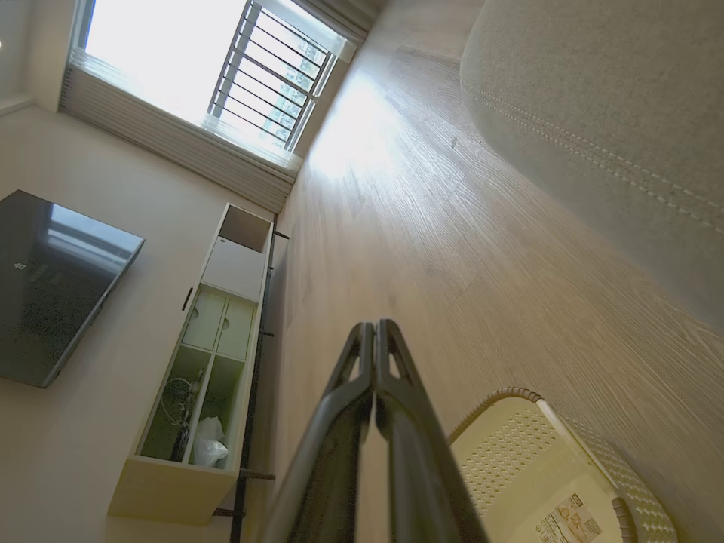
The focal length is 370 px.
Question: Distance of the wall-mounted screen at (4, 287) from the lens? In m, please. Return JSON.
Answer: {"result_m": 1.62}

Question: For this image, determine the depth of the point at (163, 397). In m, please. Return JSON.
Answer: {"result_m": 1.51}

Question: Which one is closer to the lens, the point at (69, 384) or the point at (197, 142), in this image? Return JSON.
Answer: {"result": "point at (69, 384)"}

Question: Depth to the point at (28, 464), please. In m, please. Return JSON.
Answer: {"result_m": 1.27}

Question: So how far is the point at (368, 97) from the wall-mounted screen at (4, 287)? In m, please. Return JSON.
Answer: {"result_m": 2.01}

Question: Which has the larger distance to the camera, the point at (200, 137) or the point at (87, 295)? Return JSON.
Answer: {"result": "point at (200, 137)"}

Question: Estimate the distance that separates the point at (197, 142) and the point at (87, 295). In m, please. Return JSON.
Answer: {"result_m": 1.89}

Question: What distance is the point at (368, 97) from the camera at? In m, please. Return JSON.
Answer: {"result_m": 2.18}

